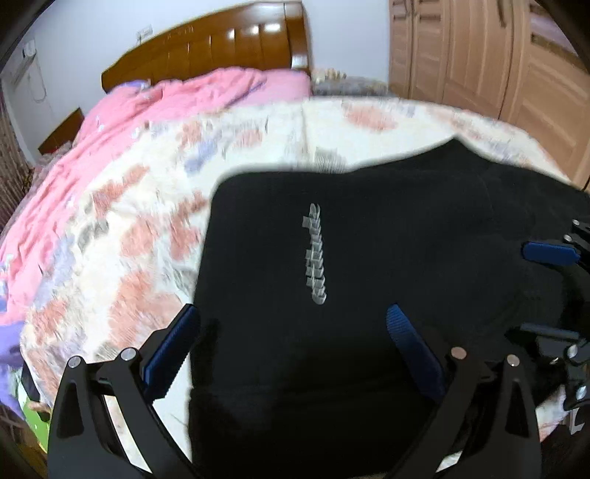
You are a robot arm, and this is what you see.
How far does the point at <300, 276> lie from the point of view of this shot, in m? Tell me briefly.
The point at <300, 276> sits about 0.136 m away.
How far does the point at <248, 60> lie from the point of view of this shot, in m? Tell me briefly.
The point at <248, 60> sits about 1.126 m away.
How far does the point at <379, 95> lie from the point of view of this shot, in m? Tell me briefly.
The point at <379, 95> sits about 1.110 m away.
